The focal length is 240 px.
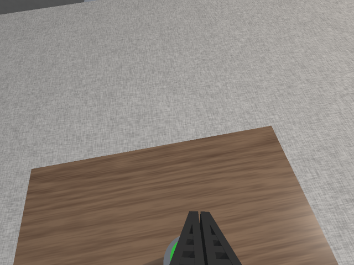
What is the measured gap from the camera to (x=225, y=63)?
0.507m

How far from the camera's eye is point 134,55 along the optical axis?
1.779 feet

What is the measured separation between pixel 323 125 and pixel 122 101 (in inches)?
14.28

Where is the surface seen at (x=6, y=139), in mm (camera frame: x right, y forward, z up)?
(-311, 437, -12)

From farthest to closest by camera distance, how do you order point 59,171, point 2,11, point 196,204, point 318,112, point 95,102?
point 2,11, point 95,102, point 318,112, point 59,171, point 196,204

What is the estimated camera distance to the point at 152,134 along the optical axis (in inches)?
16.54

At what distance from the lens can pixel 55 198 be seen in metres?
0.367

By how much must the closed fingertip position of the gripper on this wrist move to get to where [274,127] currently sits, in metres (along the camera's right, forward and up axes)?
(0.157, 0.305, 0.048)

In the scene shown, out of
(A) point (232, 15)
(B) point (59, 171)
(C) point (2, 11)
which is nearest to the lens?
(B) point (59, 171)

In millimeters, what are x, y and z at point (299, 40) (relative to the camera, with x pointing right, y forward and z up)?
(271, 532, 204)

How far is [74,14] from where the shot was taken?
66.0 cm

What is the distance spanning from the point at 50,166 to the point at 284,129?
39.7 centimetres

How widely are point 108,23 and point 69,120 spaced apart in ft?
1.029

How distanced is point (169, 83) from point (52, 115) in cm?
23.5

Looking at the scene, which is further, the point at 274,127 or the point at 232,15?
the point at 232,15

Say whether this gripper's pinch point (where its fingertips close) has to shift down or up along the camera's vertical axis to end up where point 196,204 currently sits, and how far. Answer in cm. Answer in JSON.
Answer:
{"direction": "down", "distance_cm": 6.4}

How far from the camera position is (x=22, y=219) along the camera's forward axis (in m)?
0.352

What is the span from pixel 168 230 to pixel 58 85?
377mm

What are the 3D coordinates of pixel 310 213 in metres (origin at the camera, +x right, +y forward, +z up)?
(0.183, 0.329, -0.111)

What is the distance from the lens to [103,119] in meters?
0.447

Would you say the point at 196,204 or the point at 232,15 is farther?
the point at 232,15

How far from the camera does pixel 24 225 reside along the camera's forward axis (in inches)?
13.66

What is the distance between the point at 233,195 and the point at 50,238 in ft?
0.870

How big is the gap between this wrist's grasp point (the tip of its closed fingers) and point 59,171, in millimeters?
351

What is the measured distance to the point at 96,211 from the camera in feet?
1.151

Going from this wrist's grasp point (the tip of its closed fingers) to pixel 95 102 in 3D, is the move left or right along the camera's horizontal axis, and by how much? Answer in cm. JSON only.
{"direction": "left", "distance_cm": 16.9}
